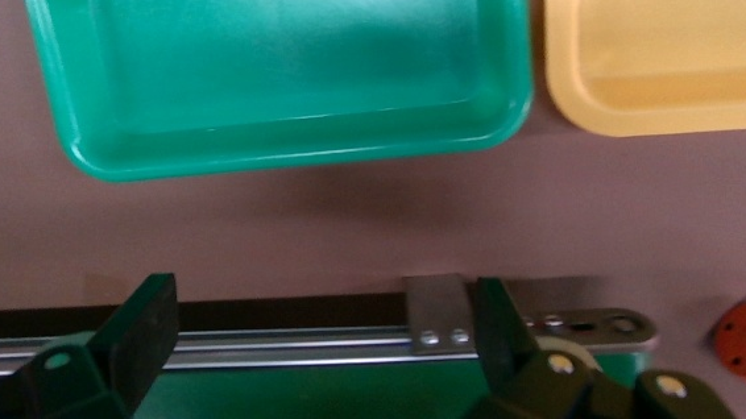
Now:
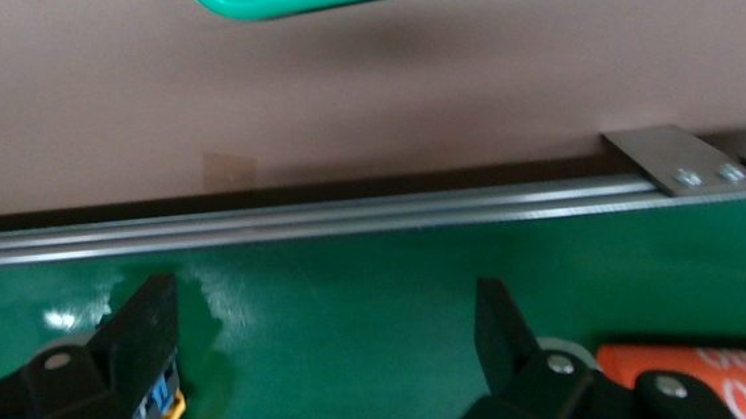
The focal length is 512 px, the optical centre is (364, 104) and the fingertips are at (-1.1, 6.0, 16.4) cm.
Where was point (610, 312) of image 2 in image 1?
out of view
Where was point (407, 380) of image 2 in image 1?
out of view
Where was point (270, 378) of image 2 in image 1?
out of view
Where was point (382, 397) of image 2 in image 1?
out of view
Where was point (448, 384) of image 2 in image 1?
out of view
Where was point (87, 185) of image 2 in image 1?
out of view
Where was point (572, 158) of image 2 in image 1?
[383, 294]
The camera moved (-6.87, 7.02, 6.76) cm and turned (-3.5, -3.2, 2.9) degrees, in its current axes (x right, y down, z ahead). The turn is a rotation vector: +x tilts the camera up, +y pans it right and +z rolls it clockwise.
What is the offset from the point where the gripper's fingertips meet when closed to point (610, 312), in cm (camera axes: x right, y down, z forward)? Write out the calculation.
Match in image 1: out of view, so can't triangulate
Depth by eye ≈ 19.4 cm
Right of the camera ≈ 9.5 cm
Down from the camera ≈ 8.0 cm
From the fingertips = (right, down, depth) - fingertips = (9.5, 8.0, 19.4) - (-1.1, 6.0, 16.4) = (10.6, 2.0, 3.0) cm
Would closing now pinch that exact spot? no
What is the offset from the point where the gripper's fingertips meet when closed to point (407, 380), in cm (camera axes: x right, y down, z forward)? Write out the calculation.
Match in image 1: out of view, so can't triangulate
Depth by eye ≈ 21.2 cm
Right of the camera = (x - centre x) · depth / focal length = (407 - 364) · 21.2 / 512 = 1.8 cm
Down from the camera = (y - centre y) · depth / focal length = (380 - 104) · 21.2 / 512 = 11.4 cm
From the fingertips = (right, down, depth) - fingertips = (1.8, 11.4, 21.2) - (-1.1, 6.0, 16.4) = (2.9, 5.4, 4.8) cm
Would closing now pinch that exact spot? no
